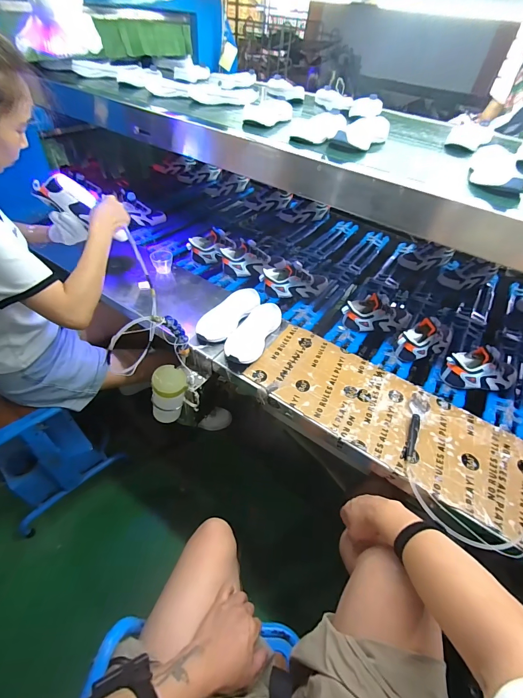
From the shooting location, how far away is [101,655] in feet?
1.43

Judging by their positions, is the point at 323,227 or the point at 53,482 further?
the point at 323,227

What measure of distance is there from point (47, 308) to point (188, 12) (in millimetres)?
1103

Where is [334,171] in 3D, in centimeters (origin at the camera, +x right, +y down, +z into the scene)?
(14.6, -35.5, 64.3)

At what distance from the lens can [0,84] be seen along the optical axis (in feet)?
1.62

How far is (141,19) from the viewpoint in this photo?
3.148 feet

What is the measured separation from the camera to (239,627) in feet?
1.52

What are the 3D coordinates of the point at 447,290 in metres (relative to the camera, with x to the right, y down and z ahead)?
(0.613, -0.191, 1.059)

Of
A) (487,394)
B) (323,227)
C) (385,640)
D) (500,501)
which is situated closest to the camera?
(385,640)

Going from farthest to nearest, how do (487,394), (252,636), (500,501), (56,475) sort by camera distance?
(56,475) > (487,394) > (500,501) > (252,636)

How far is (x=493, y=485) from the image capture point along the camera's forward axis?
0.58 metres

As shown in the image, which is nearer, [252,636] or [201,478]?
[252,636]

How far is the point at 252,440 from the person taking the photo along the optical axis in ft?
4.01

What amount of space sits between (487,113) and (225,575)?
1.64m

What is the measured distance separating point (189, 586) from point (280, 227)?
1.18m

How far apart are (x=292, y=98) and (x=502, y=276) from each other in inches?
34.98

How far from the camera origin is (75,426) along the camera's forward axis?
42.07 inches

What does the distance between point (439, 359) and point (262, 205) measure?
2.871 feet

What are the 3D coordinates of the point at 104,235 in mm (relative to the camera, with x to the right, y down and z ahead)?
(-341, -247, 698)

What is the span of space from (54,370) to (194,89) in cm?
81.5

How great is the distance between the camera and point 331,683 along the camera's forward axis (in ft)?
1.24

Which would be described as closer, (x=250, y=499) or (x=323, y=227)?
(x=250, y=499)

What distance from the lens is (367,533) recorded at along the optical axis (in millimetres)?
520
